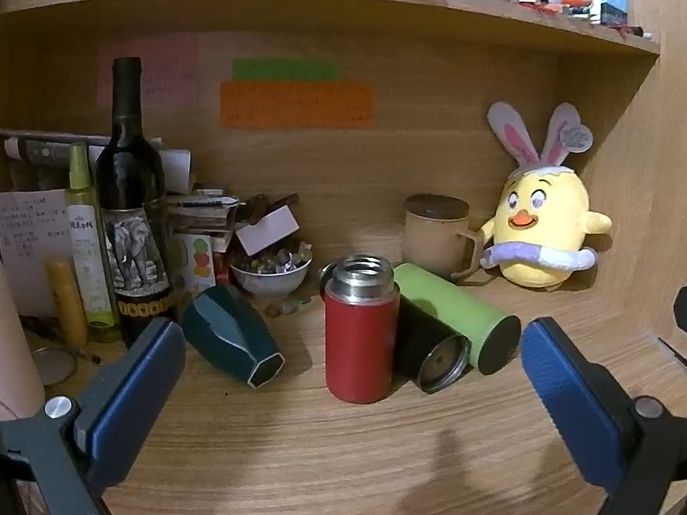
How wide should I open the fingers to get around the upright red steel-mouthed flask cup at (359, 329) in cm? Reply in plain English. The upright red steel-mouthed flask cup at (359, 329): about 5.9 cm.
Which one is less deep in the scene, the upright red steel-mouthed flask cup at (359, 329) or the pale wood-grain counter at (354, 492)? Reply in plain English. It looks like the pale wood-grain counter is nearer.
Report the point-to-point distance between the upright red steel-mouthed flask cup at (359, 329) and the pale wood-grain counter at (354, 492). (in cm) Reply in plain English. I'd say 12.9 cm.
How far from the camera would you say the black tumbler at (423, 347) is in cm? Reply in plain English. Depth: 33.2 cm.
